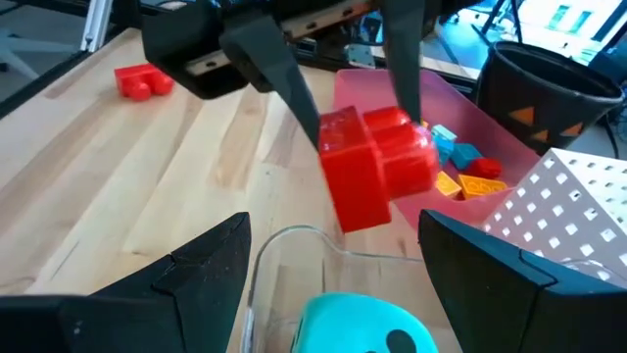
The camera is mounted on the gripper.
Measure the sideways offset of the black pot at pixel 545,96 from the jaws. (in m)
Best guess: 0.271 m to the right.

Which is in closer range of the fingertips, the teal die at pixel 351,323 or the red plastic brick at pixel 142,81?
My pick is the teal die.

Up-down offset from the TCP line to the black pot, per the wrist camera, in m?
Approximately 0.009 m up.

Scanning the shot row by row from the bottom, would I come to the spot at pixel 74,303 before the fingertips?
Yes.

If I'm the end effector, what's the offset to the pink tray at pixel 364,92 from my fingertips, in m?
0.068 m to the right, 0.001 m up and 0.406 m forward to reach the pink tray.

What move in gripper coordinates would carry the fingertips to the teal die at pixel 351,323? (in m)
The TCP reaches the teal die at pixel 351,323 after a tool-frame translation of 0.011 m to the right, 0.085 m down and 0.043 m forward.

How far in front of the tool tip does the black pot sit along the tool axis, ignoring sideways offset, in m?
Approx. 0.299 m.

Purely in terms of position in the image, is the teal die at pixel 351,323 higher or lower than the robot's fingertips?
The teal die at pixel 351,323 is lower in the image.

